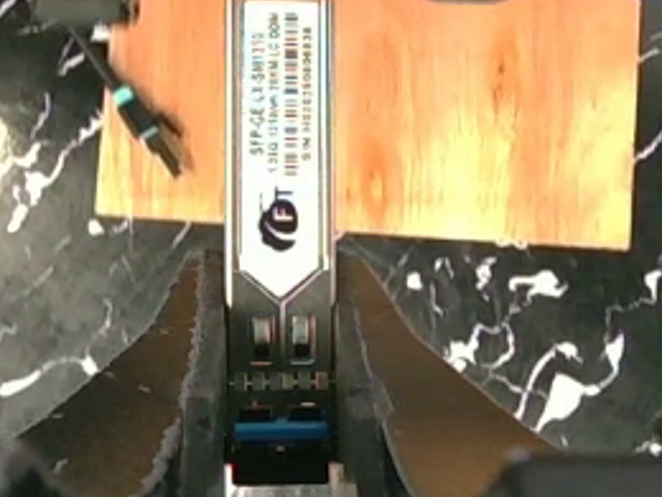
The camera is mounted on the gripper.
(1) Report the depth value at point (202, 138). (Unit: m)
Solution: Estimated at 0.407m.
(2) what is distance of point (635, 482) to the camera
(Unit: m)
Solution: Approximately 0.035m.
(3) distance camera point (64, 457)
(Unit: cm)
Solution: 7.8cm or so.
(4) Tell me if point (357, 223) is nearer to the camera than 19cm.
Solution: No.
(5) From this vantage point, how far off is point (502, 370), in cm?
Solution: 43.2cm from the camera.
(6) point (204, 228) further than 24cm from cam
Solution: Yes.
